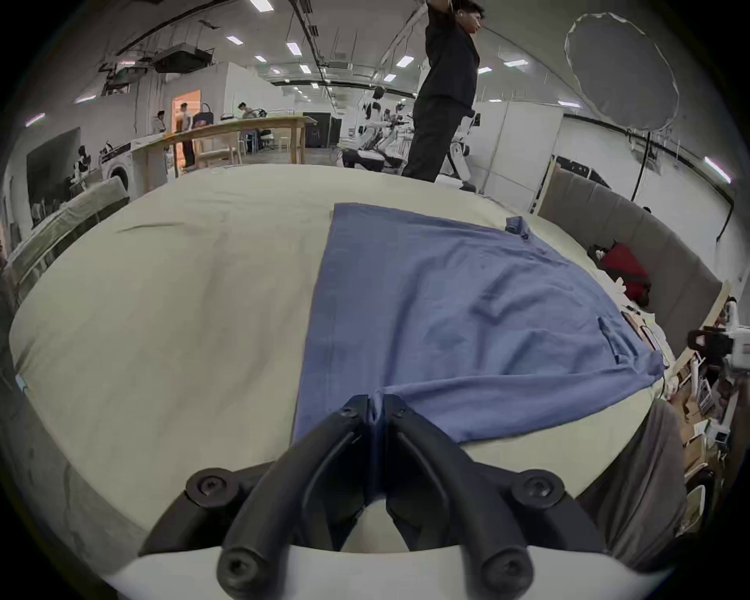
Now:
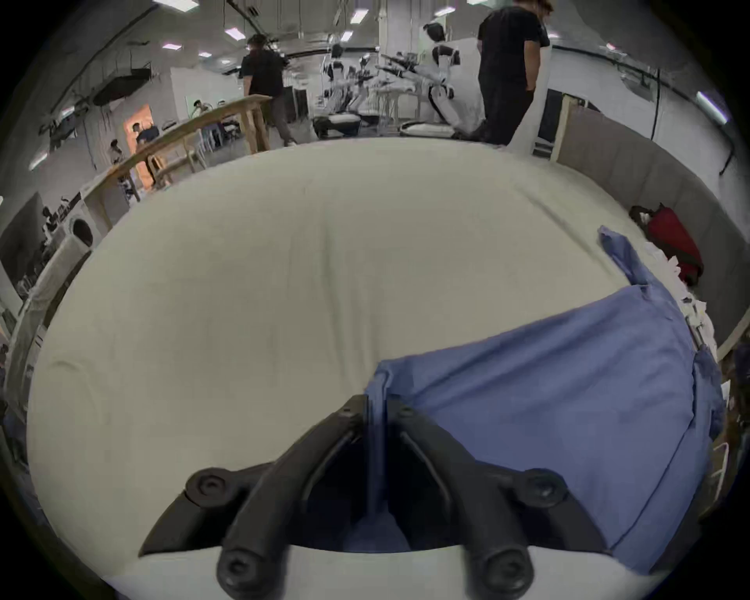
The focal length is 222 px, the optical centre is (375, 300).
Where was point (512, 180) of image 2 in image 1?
[481, 215]
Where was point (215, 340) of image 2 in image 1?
[322, 226]
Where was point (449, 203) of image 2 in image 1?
[432, 214]
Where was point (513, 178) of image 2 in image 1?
[483, 214]
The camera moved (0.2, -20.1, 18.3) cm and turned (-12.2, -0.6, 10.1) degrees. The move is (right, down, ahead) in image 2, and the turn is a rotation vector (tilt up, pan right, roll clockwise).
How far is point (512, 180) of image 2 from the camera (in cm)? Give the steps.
Same point in image 1: (481, 215)
Lens distortion: too large to triangulate
Depth ≈ 34.4 cm
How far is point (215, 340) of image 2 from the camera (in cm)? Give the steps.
Same point in image 1: (322, 226)
Lens distortion: too large to triangulate
Depth ≈ 12.6 cm
